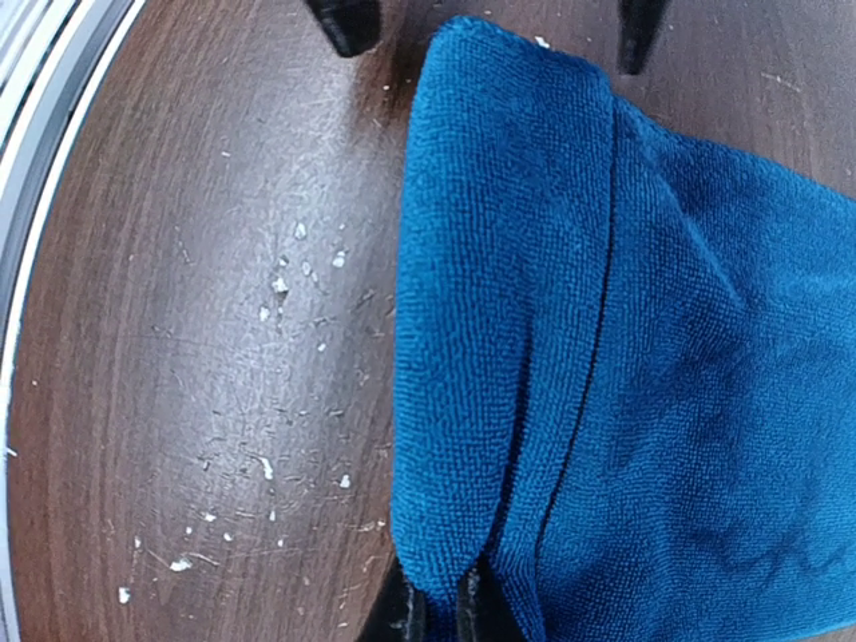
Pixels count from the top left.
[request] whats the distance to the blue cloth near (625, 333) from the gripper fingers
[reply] ~6.6 cm
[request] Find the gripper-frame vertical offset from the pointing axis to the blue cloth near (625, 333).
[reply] up 4.5 cm
